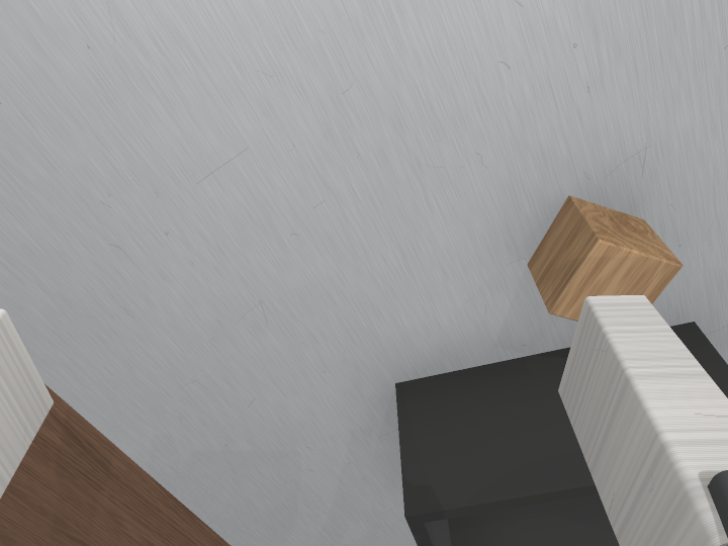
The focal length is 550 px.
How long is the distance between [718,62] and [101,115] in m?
0.227

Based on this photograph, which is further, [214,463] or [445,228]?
[214,463]

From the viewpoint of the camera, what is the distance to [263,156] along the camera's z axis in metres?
0.218

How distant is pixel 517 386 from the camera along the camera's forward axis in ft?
0.874

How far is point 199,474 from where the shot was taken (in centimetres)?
33.5

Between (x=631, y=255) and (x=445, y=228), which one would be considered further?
(x=445, y=228)

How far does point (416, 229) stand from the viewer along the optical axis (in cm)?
23.7

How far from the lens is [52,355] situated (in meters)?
0.278

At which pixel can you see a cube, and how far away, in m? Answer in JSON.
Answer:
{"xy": [599, 258], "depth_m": 0.203}

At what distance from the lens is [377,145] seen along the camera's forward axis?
0.216 m

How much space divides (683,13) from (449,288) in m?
0.136

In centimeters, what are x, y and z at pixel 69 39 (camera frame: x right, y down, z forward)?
(-10.3, -8.1, 19.3)

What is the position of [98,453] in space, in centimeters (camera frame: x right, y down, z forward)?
(-78.4, 53.3, 163.1)

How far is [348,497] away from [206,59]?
0.270 metres

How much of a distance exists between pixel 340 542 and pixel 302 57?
31.9cm

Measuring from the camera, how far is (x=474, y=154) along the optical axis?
0.218 m

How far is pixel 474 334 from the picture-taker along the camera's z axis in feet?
0.891

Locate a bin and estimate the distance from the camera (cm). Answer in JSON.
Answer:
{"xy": [506, 454], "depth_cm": 23.9}

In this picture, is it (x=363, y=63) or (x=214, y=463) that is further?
(x=214, y=463)
